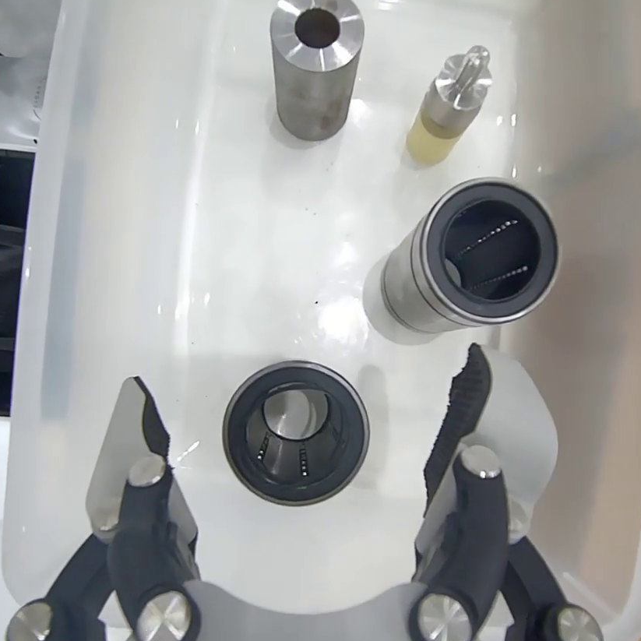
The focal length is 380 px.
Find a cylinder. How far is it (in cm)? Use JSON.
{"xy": [315, 65], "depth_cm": 14.0}
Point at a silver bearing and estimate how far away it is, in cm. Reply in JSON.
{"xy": [465, 259], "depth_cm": 17.8}
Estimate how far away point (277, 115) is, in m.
0.19
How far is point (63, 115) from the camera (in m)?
0.10
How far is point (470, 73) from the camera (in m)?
0.14
